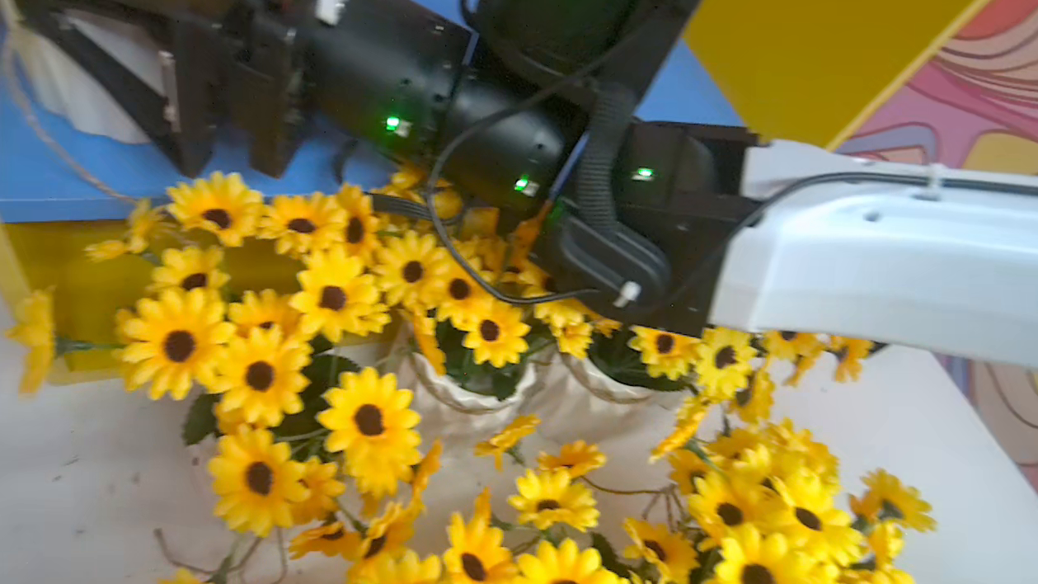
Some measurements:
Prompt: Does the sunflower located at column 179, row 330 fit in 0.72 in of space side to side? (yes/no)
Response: no

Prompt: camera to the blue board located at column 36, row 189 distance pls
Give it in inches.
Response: around 9 in

